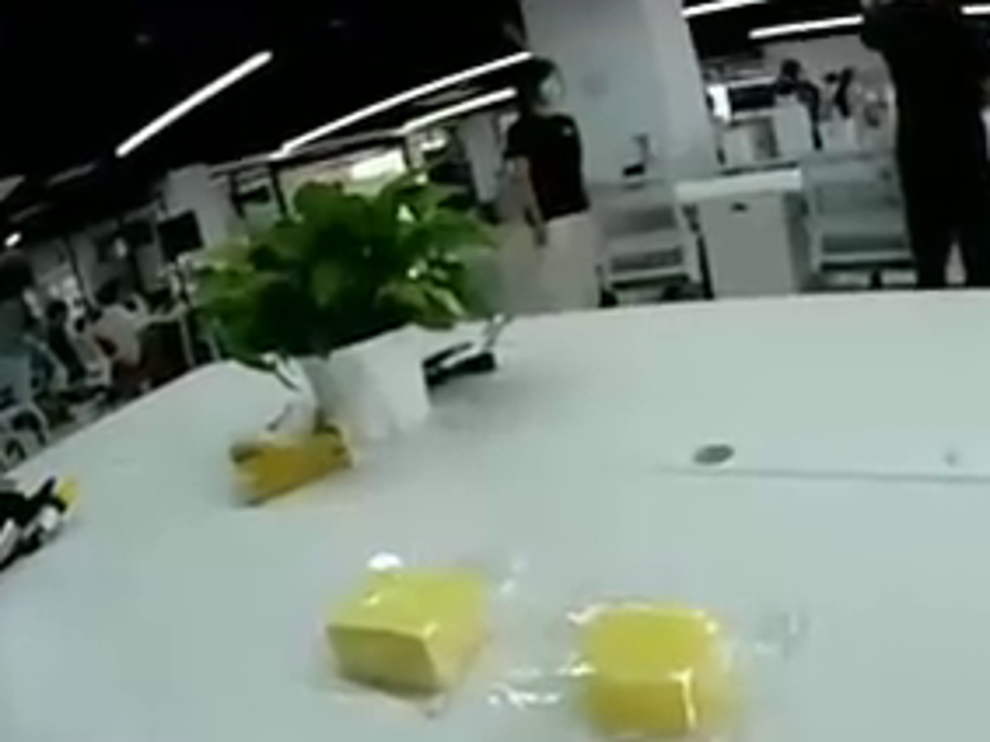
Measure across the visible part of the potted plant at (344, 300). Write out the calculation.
True size ≈ 27.6 cm
Edges: (296, 369), (428, 183)
Apparent size = √((428 − 296)² + (369 − 183)²) = 228 px
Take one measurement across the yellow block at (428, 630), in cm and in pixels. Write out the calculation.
True size ≈ 9.9 cm
Edges: (330, 630), (484, 630)
Apparent size = 484 − 330 = 154 px
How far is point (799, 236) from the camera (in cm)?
303.4
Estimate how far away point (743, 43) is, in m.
5.277
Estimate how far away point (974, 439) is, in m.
0.545
